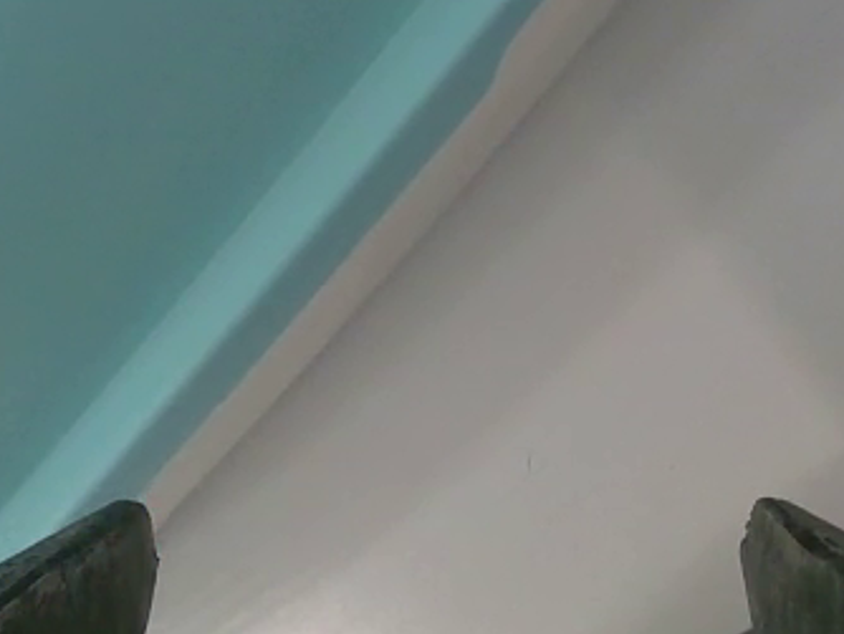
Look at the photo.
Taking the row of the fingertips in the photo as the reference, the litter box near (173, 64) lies above it.
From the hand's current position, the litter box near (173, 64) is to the left.
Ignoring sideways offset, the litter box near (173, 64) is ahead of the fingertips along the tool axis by 5.1 cm.
